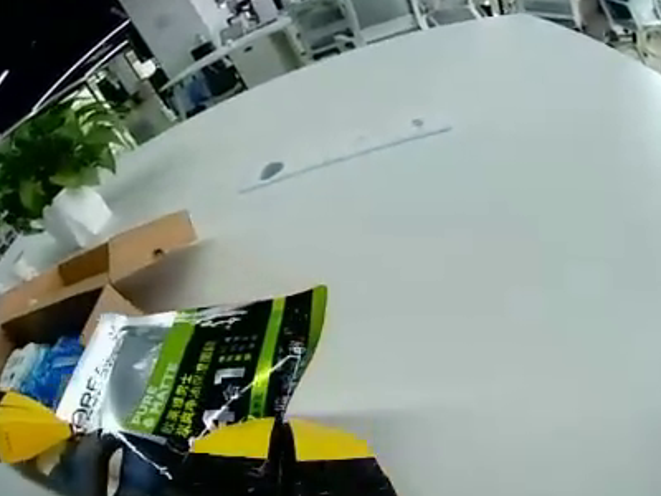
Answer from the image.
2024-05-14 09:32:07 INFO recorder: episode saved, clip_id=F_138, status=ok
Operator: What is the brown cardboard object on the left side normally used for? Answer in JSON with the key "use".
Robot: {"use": "holding, storing or shipping items"}
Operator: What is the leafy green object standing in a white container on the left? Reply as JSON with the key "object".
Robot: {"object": "potted plant"}
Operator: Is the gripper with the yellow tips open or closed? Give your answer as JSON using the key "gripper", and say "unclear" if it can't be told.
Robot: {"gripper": "open"}
Operator: How far does the camera sit from the bag at (204, 369)? [inches]
Robot: 5.7
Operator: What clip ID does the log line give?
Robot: The clip ID in the log line is F_138.
